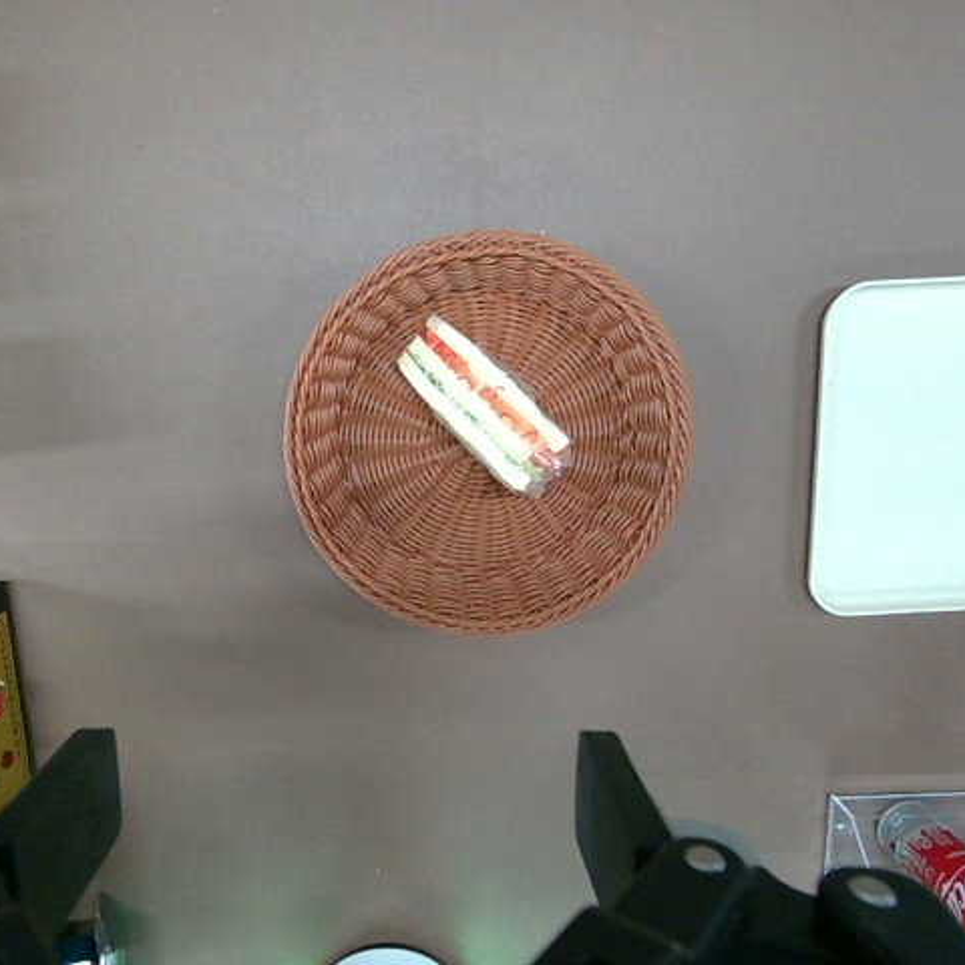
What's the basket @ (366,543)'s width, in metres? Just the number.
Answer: 0.292
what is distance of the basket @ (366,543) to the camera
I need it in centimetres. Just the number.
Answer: 60.5
